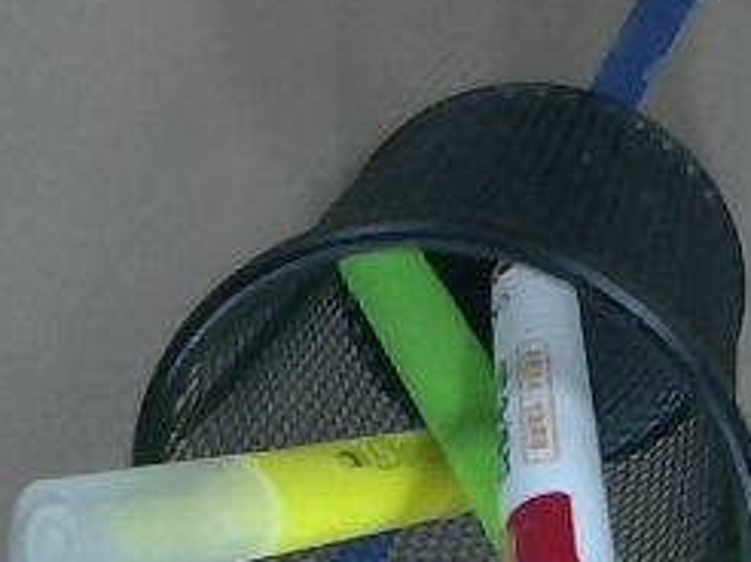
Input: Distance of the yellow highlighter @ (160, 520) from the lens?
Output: 18.4 cm.
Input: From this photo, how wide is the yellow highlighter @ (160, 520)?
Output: 1.4 cm.
